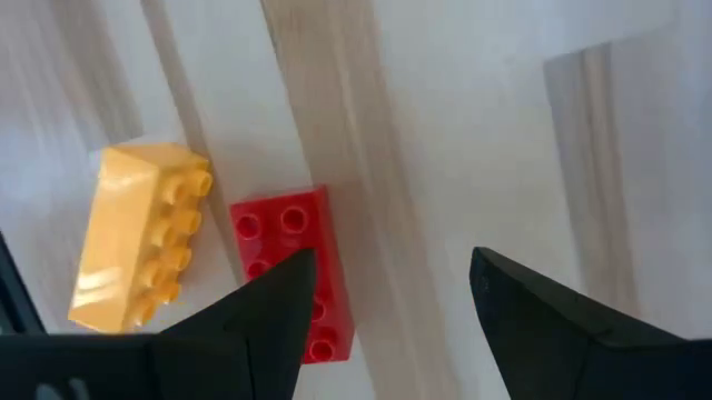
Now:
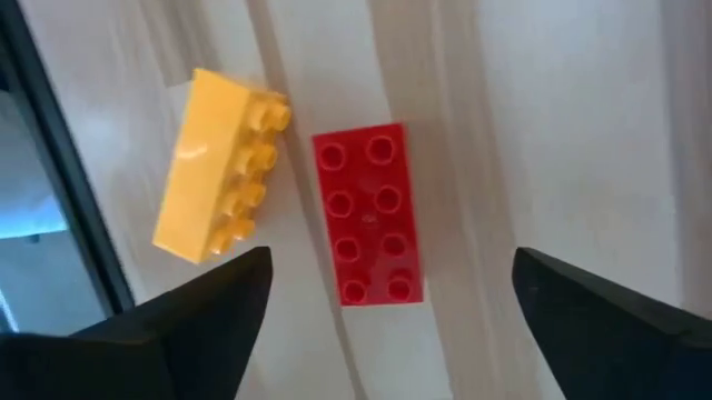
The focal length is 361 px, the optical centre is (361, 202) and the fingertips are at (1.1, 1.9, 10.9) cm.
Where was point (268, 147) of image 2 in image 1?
[189, 213]
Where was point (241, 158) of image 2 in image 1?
[158, 231]
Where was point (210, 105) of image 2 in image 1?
[119, 186]
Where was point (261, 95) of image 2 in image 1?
[176, 167]
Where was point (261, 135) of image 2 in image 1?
[179, 205]
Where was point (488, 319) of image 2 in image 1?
[418, 365]
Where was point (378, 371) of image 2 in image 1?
out of view
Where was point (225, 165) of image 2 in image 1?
[139, 243]
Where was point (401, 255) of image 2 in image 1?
[319, 317]
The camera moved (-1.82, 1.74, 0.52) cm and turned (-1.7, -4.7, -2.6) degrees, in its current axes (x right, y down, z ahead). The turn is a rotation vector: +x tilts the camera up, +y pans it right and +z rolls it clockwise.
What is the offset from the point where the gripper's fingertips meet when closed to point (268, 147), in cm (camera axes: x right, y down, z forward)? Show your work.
Same point in image 1: (189, 213)
Lens distortion: small
With the camera's turn undone = (189, 213) rotated by (1.7, 4.7, 2.6) degrees = (224, 195)
Shift in y = 195 - 147 = 48 px
Pixels from centre = 195 - 202 = -7 px
Depth = (focal length * move down - pixels from centre * move ahead) / shift = (361 * 1.74 - (-7) * 0.52) / 48 = (628.14 - (-3.64)) / 48 = 631.78 / 48 = 13.2 cm
Right of the camera = (x - centre x) * depth / focal length = (268 - 361) * 13.2 / 361 = -3.4 cm
Down from the camera = (y - centre y) * depth / focal length = (147 - 202) * 13.2 / 361 = -2.0 cm
Offset = (right, down, depth) - fingertips = (-3.4, -2.0, 13.2) - (1.1, 1.9, 10.9) = (-4.5, -3.9, 2.3) cm
Is that point where the fingertips would close? no
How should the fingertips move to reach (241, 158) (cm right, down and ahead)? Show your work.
Same point in image 1: (158, 231)
Lens distortion: small
With the camera's turn undone = (158, 231) rotated by (1.7, 4.7, 2.6) degrees = (195, 211)
Shift in y = 211 - 158 = 53 px
Pixels from centre = 211 - 202 = 9 px
Depth = (focal length * move down - pixels from centre * move ahead) / shift = (361 * 1.74 - 9 * 0.52) / 53 = (628.14 - 4.68) / 53 = 623.46 / 53 = 11.8 cm
Right of the camera = (x - centre x) * depth / focal length = (241 - 361) * 11.8 / 361 = -3.9 cm
Down from the camera = (y - centre y) * depth / focal length = (158 - 202) * 11.8 / 361 = -1.4 cm
Offset = (right, down, depth) - fingertips = (-3.9, -1.4, 11.8) - (1.1, 1.9, 10.9) = (-5.0, -3.3, 0.9) cm
Is that point where the fingertips would close? no
